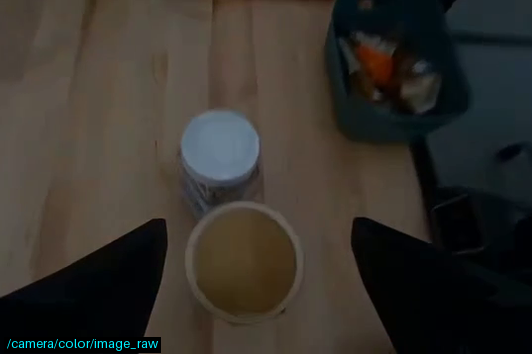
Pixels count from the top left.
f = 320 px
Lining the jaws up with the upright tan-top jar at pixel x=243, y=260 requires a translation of 0.005 metres left and 0.036 metres down.
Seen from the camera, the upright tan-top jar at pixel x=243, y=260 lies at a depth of 0.158 metres.
